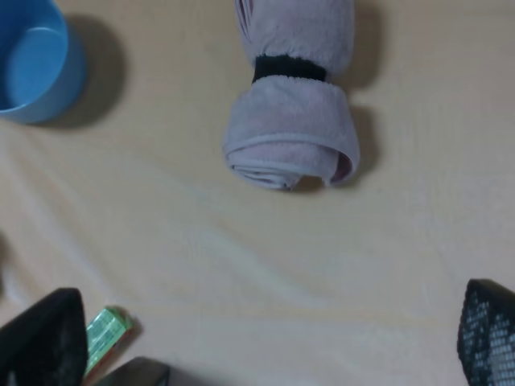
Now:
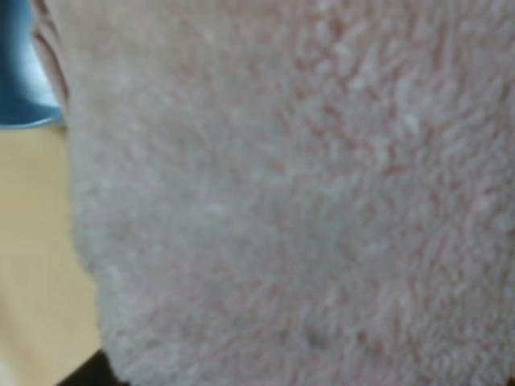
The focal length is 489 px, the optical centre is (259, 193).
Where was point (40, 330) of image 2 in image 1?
[46, 266]
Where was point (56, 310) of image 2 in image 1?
[55, 249]
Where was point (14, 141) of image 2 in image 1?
[11, 144]
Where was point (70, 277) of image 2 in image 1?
[61, 223]
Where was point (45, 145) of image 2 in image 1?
[32, 141]
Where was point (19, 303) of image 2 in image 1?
[29, 251]
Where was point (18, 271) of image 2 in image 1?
[25, 229]
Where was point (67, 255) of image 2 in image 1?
[57, 208]
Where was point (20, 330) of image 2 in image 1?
[32, 270]
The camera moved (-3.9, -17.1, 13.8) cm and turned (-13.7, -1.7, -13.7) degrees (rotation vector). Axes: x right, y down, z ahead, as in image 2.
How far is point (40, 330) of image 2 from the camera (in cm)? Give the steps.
Match in image 1: (46, 266)
Lens distortion: small
With the camera's turn undone = (46, 266) rotated by (13.7, 1.7, 13.7) degrees = (65, 99)
Parallax in y = 99 - 330 = -231 px
Pixels from centre = 99 - 193 = -94 px
Depth = (focal length · move down - pixels from centre · move ahead) / parallax = (489 · (-17.1) - (-94) · 13.8) / (-231) = (-8361.9 - (-1297.2)) / (-231) = -7064.7 / (-231) = 30.6 cm
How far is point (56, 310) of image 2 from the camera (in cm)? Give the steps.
Match in image 1: (55, 249)
Lens distortion: small
With the camera's turn undone = (55, 249) rotated by (13.7, 1.7, 13.7) degrees = (76, 84)
Parallax in y = 84 - 310 = -226 px
Pixels from centre = 84 - 193 = -109 px
Depth = (focal length · move down - pixels from centre · move ahead) / parallax = (489 · (-17.1) - (-109) · 13.8) / (-226) = (-8361.9 - (-1504.2)) / (-226) = -6857.7 / (-226) = 30.3 cm
